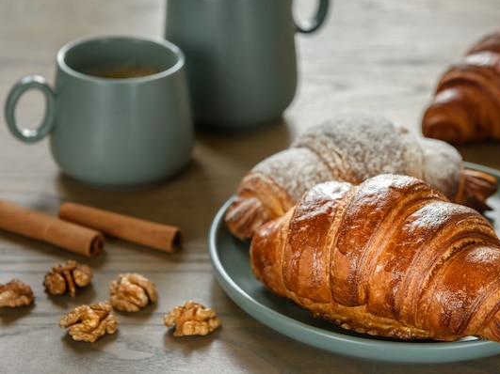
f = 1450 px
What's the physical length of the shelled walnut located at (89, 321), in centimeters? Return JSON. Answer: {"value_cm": 2.9}
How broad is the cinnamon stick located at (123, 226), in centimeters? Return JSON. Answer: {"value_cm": 1.4}
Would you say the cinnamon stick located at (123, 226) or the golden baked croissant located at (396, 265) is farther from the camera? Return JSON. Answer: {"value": "cinnamon stick"}
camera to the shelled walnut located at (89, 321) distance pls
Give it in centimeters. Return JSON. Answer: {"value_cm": 73.7}
